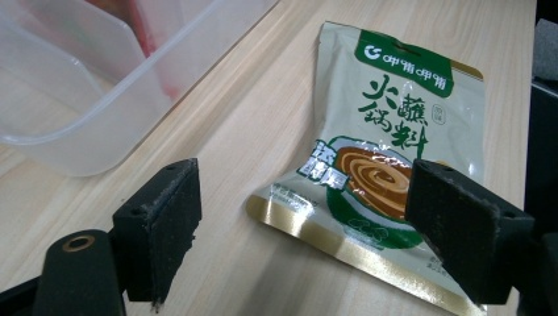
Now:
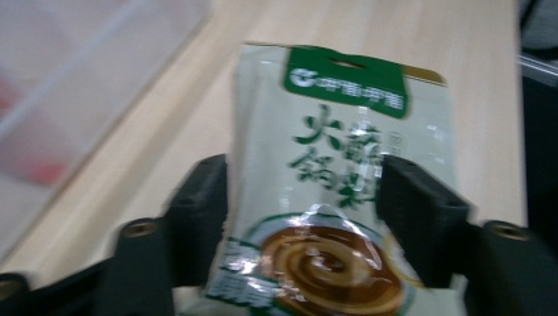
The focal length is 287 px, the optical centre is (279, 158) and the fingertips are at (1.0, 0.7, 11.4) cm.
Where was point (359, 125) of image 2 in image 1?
[411, 95]
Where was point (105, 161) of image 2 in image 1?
[200, 92]
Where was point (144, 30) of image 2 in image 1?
out of view
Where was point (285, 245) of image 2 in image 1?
[353, 157]
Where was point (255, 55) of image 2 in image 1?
[337, 31]
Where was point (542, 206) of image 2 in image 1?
[544, 197]
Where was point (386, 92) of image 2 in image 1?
[434, 75]
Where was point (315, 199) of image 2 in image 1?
[375, 135]
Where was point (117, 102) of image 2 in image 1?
[216, 51]
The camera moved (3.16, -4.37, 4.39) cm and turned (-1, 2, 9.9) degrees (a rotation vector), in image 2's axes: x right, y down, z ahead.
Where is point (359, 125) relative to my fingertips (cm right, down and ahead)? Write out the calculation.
In image 1: (411, 95)
Lens distortion: small
Corrected for the turn = (411, 95) rotated by (1, -2, -9.9) degrees = (387, 70)
Shift in y = 70 - 125 = -55 px
Pixels from centre = 70 - 158 = -88 px
Depth = (focal length * move down - pixels from centre * move ahead) / shift = (287 * (-4.37) - (-88) * 4.39) / (-55) = (-1254.19 - (-386.32)) / (-55) = -867.87 / (-55) = 15.8 cm
Right of the camera = (x - centre x) * depth / focal length = (359 - 279) * 15.8 / 287 = 4.4 cm
Down from the camera = (y - centre y) * depth / focal length = (125 - 158) * 15.8 / 287 = -1.8 cm
From the fingertips = (right, down, depth) - fingertips = (4.4, -1.8, 15.8) - (1.0, 0.7, 11.4) = (3.4, -2.5, 4.4) cm
Between the fingers? no
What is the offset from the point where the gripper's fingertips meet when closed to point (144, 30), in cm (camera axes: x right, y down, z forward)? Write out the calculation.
In image 1: out of view, so can't triangulate
Estimated depth ≈ 14.5 cm
Right of the camera = (x - centre x) * depth / focal length = (144 - 279) * 14.5 / 287 = -6.8 cm
Down from the camera = (y - centre y) * depth / focal length = (30 - 158) * 14.5 / 287 = -6.5 cm
From the fingertips = (right, down, depth) - fingertips = (-6.8, -6.5, 14.5) - (1.0, 0.7, 11.4) = (-7.8, -7.2, 3.1) cm
Between the fingers? no
